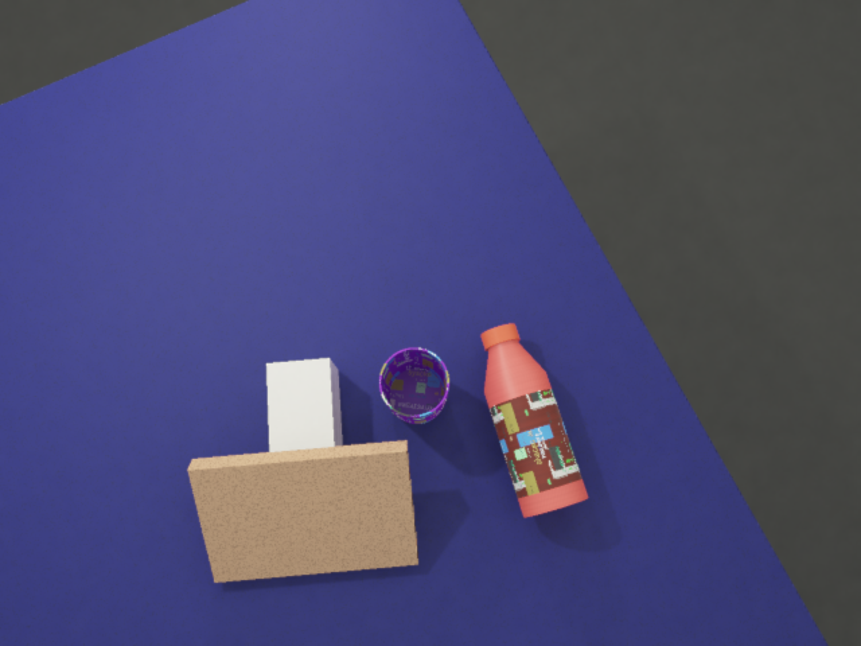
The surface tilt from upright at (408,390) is 90°.
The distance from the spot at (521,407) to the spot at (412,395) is 99 mm.
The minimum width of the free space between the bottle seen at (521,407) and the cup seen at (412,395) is 30 mm.
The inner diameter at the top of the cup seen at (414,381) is 50 mm.
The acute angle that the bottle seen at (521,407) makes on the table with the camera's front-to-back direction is 14°.
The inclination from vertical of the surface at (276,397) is 90°.
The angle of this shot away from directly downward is 14°.
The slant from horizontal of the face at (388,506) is 36°.
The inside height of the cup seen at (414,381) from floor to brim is 70 mm.
